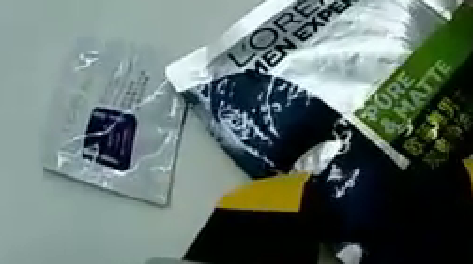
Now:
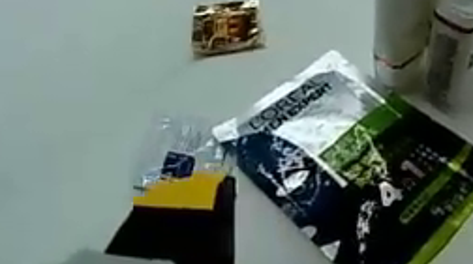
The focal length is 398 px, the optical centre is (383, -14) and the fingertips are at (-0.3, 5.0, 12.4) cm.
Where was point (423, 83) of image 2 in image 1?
out of view
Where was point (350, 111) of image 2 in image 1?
[399, 32]
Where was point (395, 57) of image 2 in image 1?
out of view
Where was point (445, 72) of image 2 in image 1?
out of view
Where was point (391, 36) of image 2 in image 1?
out of view
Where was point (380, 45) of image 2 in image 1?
out of view
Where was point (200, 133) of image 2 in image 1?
[146, 73]
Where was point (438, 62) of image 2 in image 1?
out of view
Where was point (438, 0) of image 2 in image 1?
out of view
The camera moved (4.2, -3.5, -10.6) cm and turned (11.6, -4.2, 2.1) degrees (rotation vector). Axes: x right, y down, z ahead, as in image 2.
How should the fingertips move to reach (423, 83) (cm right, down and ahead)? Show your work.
Match in image 1: out of view, so can't triangulate
Depth by eye ≈ 27.1 cm
Right of the camera ≈ 2.8 cm
Down from the camera ≈ 6.8 cm
Offset = (right, down, depth) − fingertips = (2.8, 6.8, 27.1) − (-0.3, 5.0, 12.4) = (3.1, 1.8, 14.7) cm
Between the fingers? no
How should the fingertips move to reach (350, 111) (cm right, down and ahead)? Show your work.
Match in image 1: (399, 32)
Lens distortion: small
Corrected for the turn = (399, 32) rotated by (-11.6, 4.2, -2.1) degrees = (433, 116)
Disparity in x = 433 − 350 = 83 px
Pixels from centre = 433 − 383 = 50 px
Depth = (focal length × move right − pixels from centre × move ahead) / disparity = (398 × 4.2 − 50 × (-10.6)) / 83 = (1671.6 − (-530)) / 83 = 2201.6 / 83 = 26.5 cm
Right of the camera ≈ -2.3 cm
Down from the camera ≈ 8.7 cm
Offset = (right, down, depth) − fingertips = (-2.3, 8.7, 26.5) − (-0.3, 5.0, 12.4) = (-2.0, 3.7, 14.1) cm
Between the fingers? no
